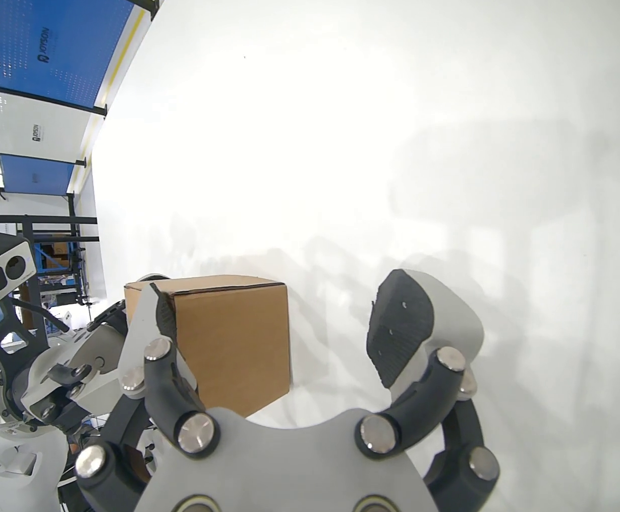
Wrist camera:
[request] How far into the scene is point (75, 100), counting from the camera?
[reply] 1645 mm
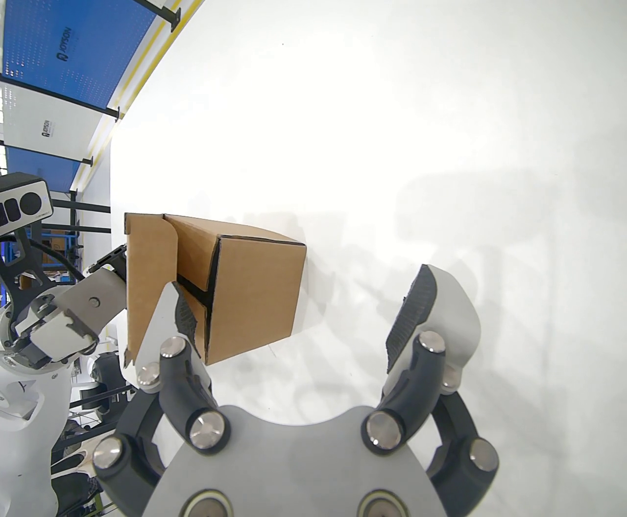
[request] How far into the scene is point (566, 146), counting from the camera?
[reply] 100 mm
